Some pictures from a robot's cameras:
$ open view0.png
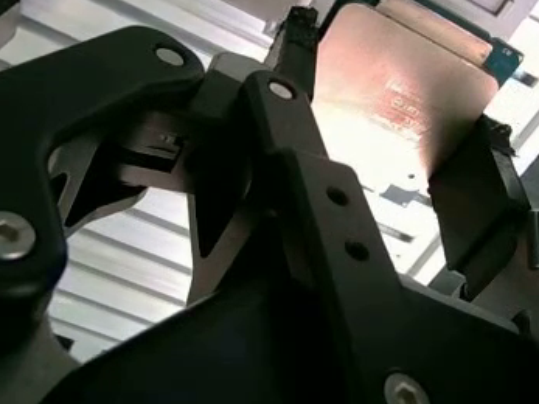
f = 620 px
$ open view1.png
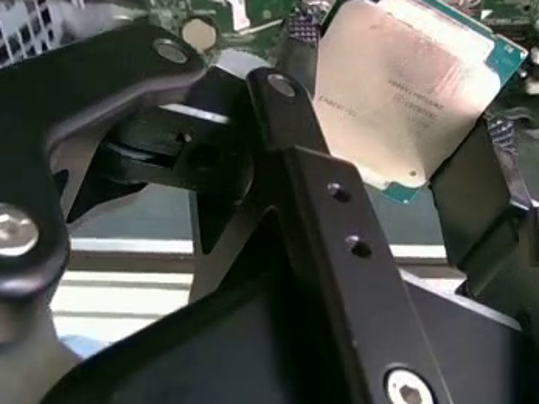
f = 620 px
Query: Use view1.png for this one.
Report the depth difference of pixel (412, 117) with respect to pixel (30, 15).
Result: Around -0.220 meters, I think.
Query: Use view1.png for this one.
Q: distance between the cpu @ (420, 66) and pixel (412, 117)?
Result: It comes to 0.014 meters.
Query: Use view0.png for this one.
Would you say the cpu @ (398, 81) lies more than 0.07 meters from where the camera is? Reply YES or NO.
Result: YES
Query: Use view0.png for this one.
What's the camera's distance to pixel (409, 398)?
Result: It's 0.064 meters away.
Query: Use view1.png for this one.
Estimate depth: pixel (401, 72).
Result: The camera is 0.136 meters from pixel (401, 72).
